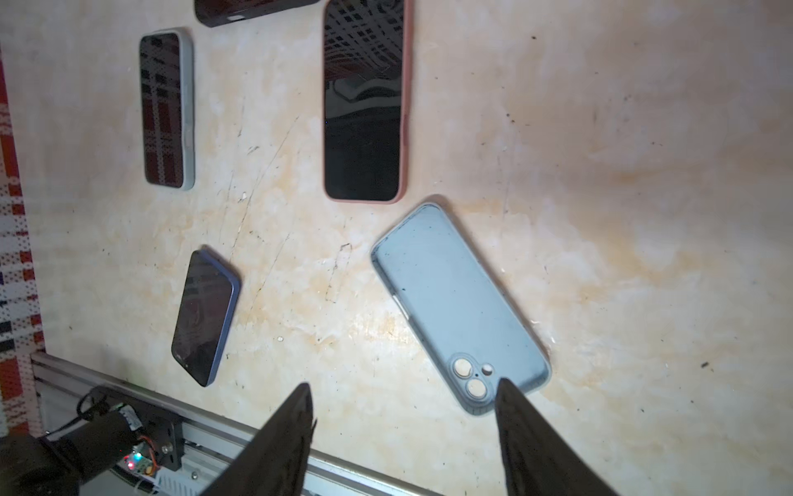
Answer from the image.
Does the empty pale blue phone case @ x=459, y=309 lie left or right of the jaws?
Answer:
right
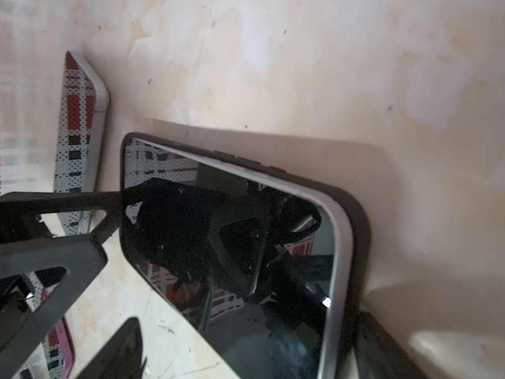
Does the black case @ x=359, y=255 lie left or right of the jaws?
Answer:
right
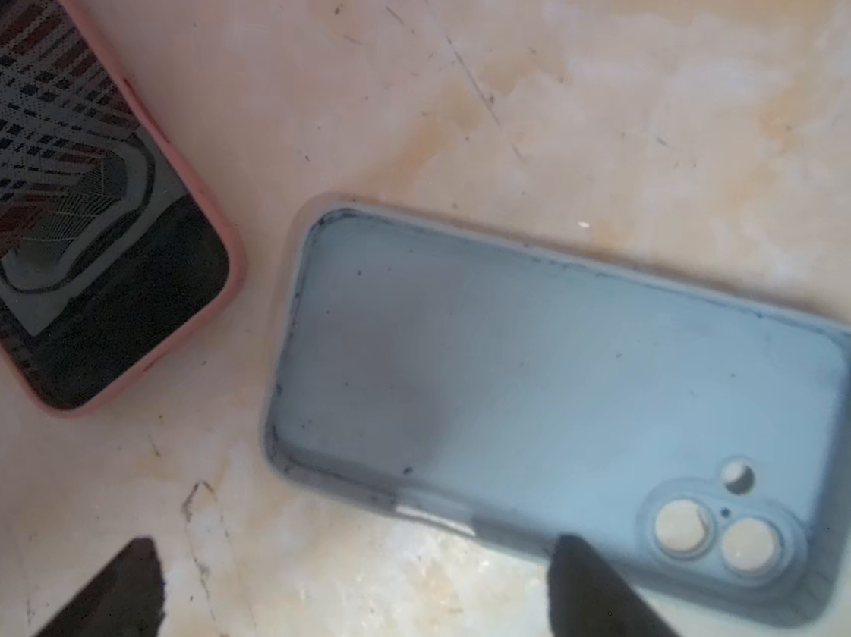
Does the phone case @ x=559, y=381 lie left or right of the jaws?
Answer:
right
